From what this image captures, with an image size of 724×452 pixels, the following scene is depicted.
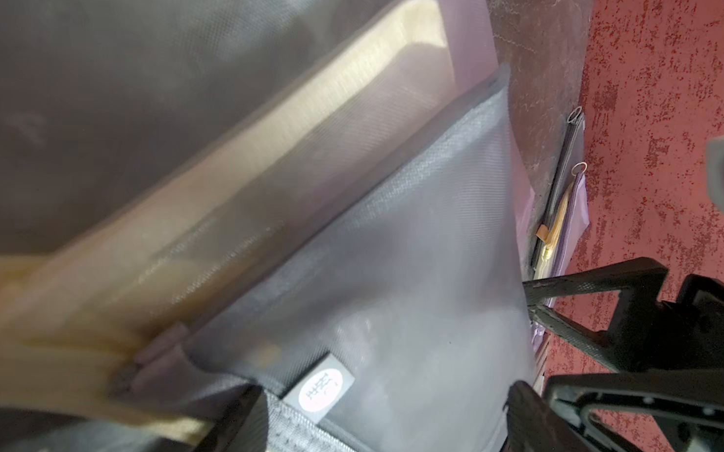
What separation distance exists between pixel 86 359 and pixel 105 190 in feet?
0.100

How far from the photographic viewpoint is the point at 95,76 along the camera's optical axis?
2.53 inches

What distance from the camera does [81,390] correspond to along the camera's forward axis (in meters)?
0.069

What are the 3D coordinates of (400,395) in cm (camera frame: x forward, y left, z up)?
(14.6, -1.7, -6.9)

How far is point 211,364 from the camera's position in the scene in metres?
0.082

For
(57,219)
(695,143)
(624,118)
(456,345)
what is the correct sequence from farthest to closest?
(624,118)
(695,143)
(456,345)
(57,219)

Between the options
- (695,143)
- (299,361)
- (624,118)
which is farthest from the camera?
(624,118)

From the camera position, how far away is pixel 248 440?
0.282 feet

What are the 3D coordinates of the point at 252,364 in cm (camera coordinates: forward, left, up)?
(9.1, 2.8, -3.4)

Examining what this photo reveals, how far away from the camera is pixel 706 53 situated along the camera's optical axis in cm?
40.9

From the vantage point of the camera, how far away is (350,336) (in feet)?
0.380

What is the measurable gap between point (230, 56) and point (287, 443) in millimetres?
108

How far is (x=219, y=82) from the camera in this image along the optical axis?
0.261 feet

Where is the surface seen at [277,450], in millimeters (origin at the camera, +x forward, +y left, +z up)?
(109, 26, -66)

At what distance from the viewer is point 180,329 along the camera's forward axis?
7.8 cm

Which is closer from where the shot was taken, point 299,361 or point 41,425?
point 41,425

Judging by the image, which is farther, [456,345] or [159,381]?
[456,345]

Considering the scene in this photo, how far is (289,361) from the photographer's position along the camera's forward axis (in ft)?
0.328

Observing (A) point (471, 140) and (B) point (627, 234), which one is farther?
(B) point (627, 234)

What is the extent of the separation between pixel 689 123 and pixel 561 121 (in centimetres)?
21.6

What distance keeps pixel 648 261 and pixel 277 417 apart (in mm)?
203

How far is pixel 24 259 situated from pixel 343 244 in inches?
2.60

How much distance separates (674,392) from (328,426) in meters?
0.119
